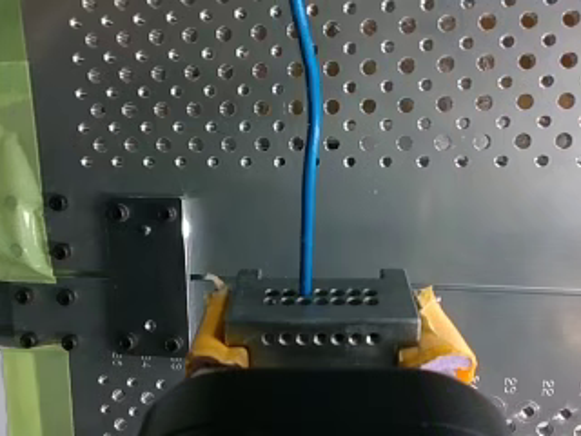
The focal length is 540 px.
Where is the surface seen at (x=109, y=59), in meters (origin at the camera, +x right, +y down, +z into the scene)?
(-0.105, -0.092, 0.327)

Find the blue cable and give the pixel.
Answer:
[311, 164]

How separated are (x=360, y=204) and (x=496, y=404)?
137 millimetres

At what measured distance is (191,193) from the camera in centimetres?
32.6

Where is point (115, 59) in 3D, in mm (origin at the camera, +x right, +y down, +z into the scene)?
(-101, -92, 324)

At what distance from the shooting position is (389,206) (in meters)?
0.302

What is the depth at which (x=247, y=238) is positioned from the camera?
1.059 ft

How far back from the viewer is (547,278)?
0.949 ft

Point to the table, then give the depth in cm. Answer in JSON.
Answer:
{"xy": [514, 218], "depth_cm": 28.9}

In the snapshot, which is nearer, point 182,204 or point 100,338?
point 182,204

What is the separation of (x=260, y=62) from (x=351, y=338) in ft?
0.708

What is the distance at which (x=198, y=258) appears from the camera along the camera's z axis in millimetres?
331

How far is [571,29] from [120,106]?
0.247 metres

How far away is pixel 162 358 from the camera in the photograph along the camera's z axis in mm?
346

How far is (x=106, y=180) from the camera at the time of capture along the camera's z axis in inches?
13.25

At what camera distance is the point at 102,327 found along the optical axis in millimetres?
352

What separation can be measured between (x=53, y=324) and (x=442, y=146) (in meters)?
0.266

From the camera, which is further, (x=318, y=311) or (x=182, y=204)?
(x=182, y=204)

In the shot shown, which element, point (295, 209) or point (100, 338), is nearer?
point (295, 209)
